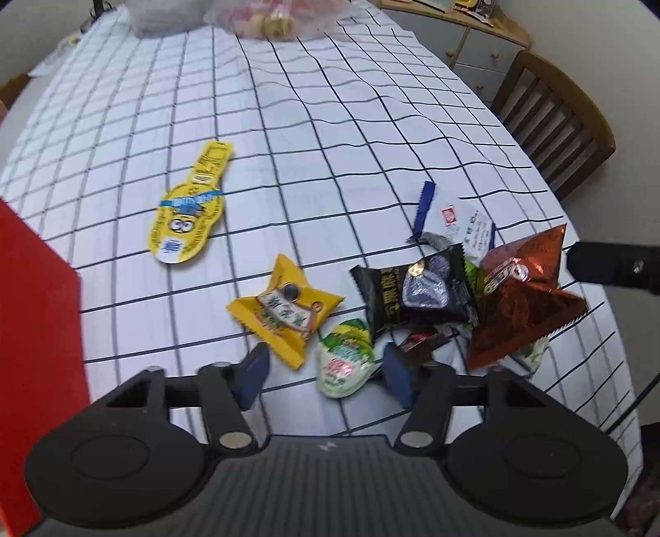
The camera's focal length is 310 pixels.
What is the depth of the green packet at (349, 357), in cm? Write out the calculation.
Physical size ≈ 3.4 cm
Edges: (318, 366), (373, 351)
Size in pixels = √((373 - 318)² + (366 - 351)²) = 57 px
Distance from the camera = focal length × physical size / size in pixels = 310 × 3.4 / 57 = 18.5 cm
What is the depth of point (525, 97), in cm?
71.8
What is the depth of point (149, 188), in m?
0.22
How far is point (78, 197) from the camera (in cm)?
21.0
